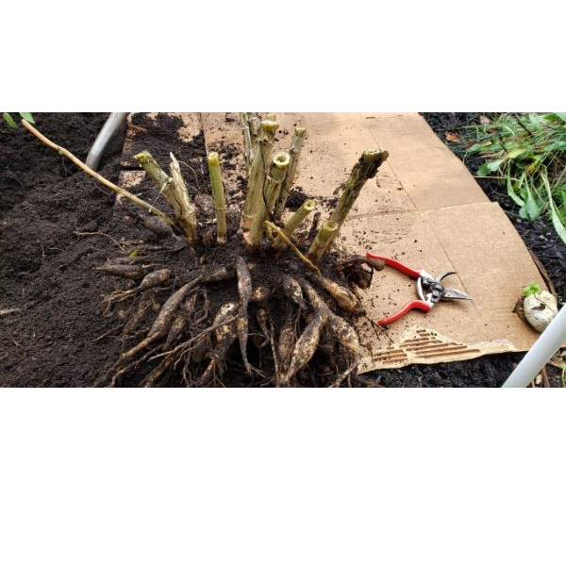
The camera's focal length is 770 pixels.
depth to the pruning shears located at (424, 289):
145.4 cm
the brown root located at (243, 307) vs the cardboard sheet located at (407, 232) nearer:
the brown root
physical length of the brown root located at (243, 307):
17.9 cm
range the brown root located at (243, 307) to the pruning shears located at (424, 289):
42.5 cm
